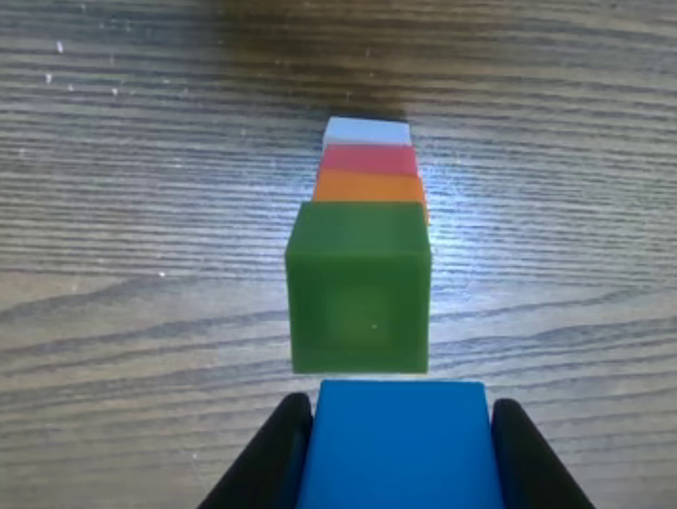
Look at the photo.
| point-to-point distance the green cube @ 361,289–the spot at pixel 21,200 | 156 millimetres |
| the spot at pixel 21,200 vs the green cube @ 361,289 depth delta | 106 millimetres |
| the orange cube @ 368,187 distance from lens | 146 millimetres |
